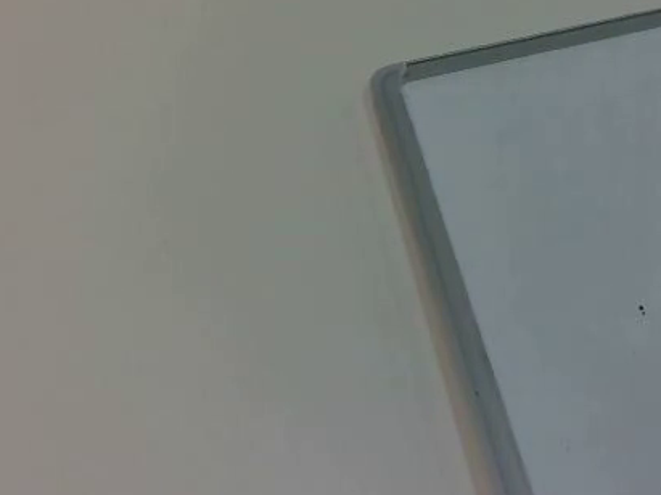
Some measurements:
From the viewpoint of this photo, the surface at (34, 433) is 17.6 inches away.
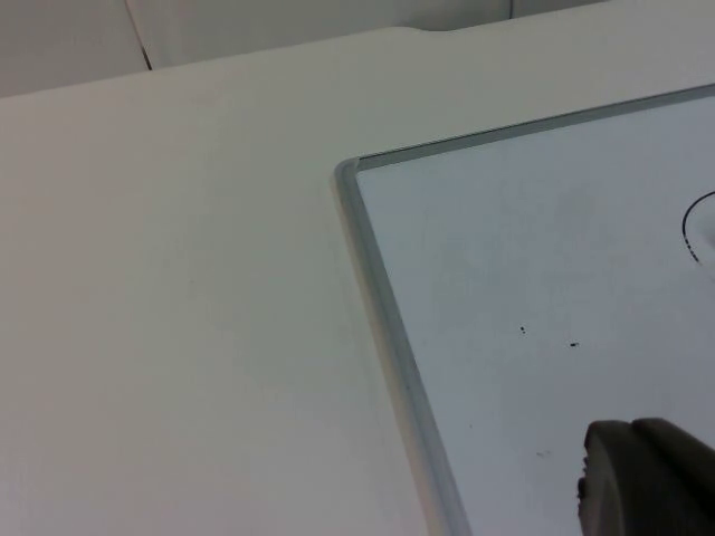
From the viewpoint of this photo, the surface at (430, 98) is 25.3 inches away.
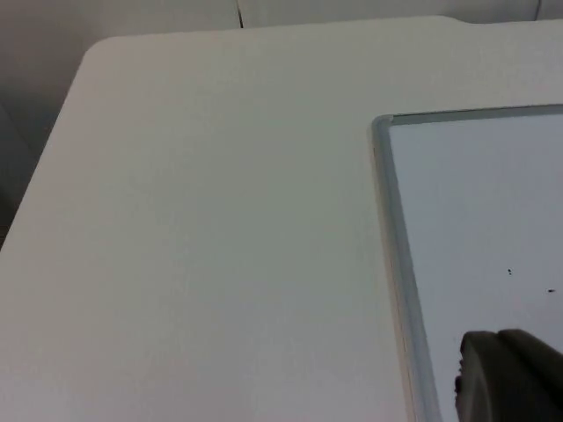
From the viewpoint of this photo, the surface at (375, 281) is 17.5 inches away.
